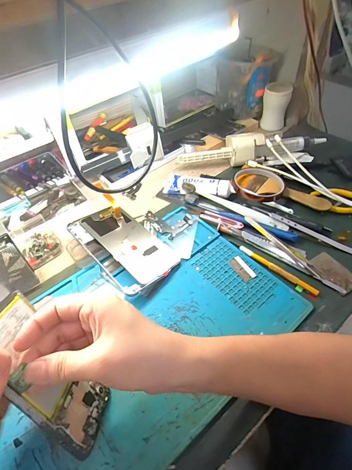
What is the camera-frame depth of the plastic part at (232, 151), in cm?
53.3
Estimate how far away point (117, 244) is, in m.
0.41
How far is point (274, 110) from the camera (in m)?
0.57
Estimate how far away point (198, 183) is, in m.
0.48
